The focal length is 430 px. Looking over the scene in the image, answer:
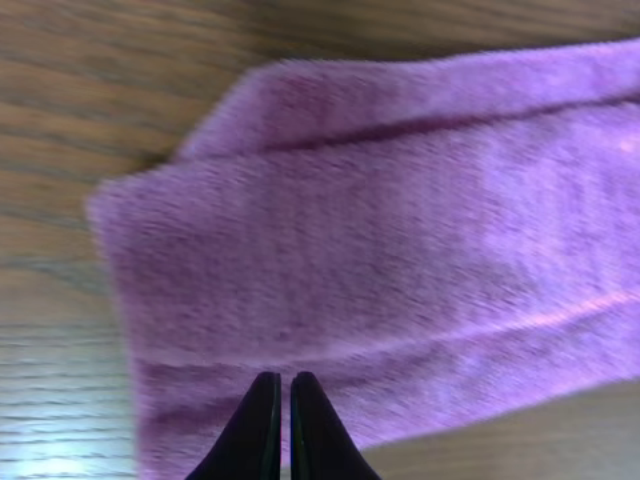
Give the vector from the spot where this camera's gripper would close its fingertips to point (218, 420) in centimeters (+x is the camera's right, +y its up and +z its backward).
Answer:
(-2.3, -2.2, -3.7)

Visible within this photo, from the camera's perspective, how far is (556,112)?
0.17 metres

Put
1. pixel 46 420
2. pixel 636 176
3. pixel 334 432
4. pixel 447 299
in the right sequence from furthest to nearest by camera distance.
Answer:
pixel 636 176, pixel 447 299, pixel 46 420, pixel 334 432

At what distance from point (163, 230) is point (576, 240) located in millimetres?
146

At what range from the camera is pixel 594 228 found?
16.8 centimetres

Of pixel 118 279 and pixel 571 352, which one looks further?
pixel 571 352

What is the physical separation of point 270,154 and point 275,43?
3.9 centimetres

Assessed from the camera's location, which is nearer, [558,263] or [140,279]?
[140,279]

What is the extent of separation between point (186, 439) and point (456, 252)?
107 mm

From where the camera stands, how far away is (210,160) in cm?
13.3

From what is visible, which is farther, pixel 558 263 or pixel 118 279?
pixel 558 263

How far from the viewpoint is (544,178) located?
0.16 metres

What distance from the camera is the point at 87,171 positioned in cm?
12.5

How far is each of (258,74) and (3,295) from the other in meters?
0.10

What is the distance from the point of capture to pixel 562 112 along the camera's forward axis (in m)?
0.17

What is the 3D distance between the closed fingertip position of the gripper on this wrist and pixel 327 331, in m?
0.05

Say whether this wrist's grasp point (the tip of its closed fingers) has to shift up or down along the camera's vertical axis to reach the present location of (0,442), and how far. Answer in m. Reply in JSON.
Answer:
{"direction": "down", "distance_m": 0.024}

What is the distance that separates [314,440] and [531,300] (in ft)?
0.40

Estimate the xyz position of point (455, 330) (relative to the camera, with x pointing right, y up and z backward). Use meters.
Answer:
(0.046, -0.031, -0.153)

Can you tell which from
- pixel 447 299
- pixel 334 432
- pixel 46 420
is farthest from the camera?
pixel 447 299

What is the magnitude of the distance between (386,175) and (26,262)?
115 millimetres

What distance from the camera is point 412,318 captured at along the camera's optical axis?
148 millimetres

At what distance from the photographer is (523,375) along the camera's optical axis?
0.16 metres

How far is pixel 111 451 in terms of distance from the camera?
0.405 ft

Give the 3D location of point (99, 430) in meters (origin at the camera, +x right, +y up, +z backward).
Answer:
(-0.066, -0.056, -0.123)

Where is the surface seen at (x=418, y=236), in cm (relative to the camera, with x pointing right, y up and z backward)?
(3.3, 0.1, -15.1)

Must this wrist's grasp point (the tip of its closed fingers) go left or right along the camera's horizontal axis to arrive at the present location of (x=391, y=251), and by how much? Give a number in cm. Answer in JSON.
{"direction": "right", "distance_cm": 3.3}
